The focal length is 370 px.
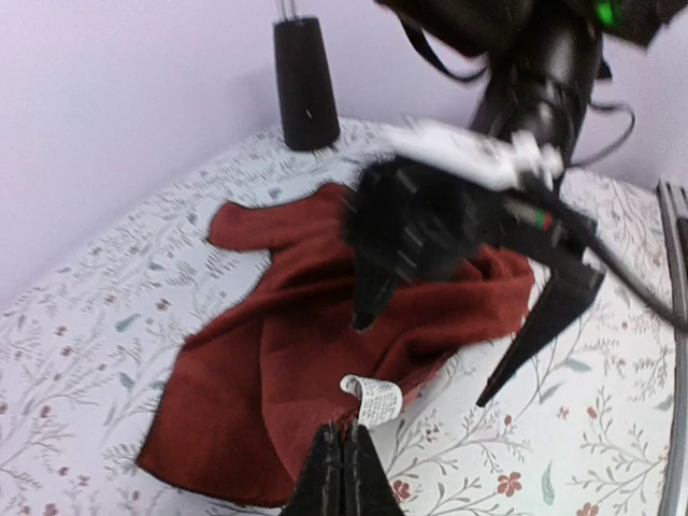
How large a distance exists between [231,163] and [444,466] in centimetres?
53.7

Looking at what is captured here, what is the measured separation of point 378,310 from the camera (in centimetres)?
20.5

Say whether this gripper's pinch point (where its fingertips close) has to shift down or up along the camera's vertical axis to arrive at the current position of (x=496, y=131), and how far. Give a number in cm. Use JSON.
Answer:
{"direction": "up", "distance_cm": 10.7}

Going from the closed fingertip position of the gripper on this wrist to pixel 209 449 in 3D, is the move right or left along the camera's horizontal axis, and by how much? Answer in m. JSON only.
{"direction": "left", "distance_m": 0.096}

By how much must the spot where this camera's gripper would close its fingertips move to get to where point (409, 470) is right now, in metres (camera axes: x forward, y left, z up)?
(0.115, -0.044, -0.090)

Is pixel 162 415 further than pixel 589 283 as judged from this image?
Yes

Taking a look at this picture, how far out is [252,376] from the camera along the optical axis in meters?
0.272

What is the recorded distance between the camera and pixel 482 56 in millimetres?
144

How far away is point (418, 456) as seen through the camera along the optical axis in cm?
21.6

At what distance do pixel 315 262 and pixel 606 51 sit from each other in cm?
49.4

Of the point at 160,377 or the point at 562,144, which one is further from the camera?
the point at 160,377

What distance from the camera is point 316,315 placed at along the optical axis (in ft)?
0.997

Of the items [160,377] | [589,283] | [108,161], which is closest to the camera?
[589,283]

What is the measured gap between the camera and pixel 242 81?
63.6cm

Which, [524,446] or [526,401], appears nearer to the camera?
[524,446]

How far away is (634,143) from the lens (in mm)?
417

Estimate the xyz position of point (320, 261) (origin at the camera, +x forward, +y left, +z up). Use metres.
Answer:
(0.316, 0.017, -0.008)

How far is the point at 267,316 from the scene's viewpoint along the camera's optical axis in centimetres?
30.4

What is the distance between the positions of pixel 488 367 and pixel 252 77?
0.652 m

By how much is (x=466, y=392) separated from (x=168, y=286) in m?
0.312

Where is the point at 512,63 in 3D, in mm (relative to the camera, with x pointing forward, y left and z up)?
(150, -84, 93)

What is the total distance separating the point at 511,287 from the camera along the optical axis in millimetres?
277

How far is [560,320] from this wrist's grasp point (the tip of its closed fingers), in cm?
10.1

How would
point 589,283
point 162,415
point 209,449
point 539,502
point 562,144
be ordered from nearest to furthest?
point 589,283, point 562,144, point 539,502, point 209,449, point 162,415

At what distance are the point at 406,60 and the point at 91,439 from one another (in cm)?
69.4

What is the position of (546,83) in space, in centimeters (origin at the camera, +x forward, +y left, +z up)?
(14.1, -9.6, 8.0)

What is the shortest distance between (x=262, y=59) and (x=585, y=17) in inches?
25.58
